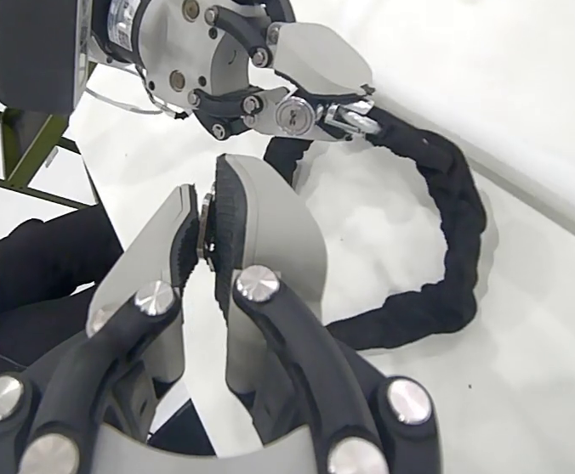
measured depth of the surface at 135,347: 79 millimeters.
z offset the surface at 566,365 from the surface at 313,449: 159 millimeters.
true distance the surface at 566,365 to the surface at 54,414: 241 millimeters.
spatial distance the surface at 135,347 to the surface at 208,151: 336 millimeters.
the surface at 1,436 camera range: 63 millimeters.
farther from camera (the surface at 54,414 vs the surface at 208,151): The surface at 208,151.
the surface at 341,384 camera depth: 72 millimeters.
